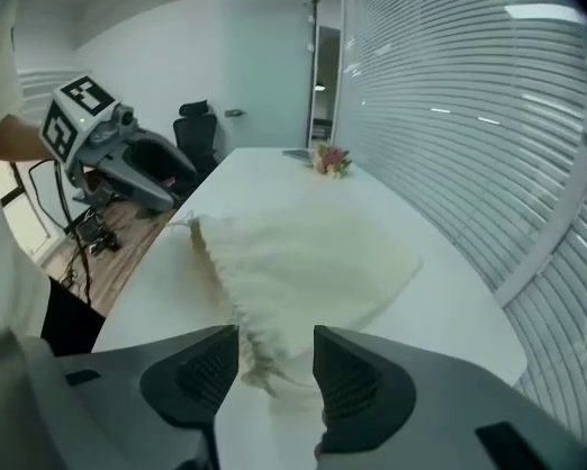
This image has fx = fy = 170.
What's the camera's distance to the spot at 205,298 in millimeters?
177
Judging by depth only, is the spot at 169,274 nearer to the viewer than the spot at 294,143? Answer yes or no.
Yes
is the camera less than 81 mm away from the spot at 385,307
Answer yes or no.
No
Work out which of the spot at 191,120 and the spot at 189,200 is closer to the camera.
spot at 189,200
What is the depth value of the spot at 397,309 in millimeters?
189
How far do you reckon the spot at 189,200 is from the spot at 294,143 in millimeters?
1846
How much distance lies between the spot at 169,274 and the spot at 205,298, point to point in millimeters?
70
